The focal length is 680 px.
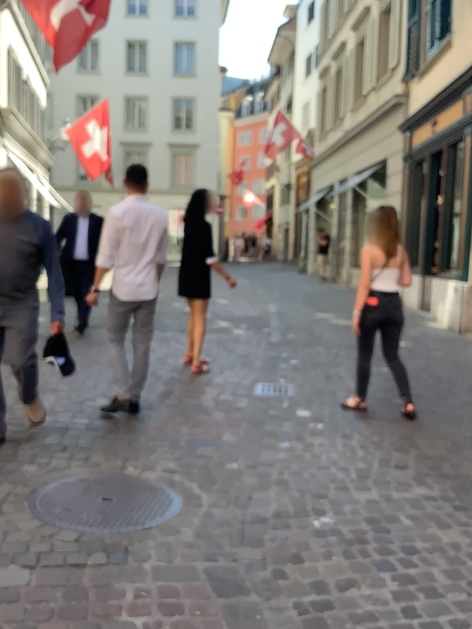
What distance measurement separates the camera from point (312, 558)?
2793mm

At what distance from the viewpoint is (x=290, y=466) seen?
3.87 m

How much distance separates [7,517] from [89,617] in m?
0.92

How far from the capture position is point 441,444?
433 centimetres

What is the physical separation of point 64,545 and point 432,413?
312cm

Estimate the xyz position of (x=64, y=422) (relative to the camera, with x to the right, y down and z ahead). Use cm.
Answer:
(-115, 72, 449)

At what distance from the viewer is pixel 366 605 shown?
2455mm

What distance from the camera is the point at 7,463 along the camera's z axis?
3.68 m

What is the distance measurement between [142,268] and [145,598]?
2.66 meters

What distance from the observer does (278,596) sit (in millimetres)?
2501

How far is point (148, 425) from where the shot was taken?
4572mm

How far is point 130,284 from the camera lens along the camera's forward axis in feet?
15.4

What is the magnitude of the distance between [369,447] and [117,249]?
2147mm

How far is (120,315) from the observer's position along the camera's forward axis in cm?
476

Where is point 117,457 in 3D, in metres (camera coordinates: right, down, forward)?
(-0.69, 0.83, 3.91)

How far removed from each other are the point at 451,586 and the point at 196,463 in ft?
5.47

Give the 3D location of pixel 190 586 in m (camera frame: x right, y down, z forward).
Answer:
(-0.17, 1.02, 2.52)
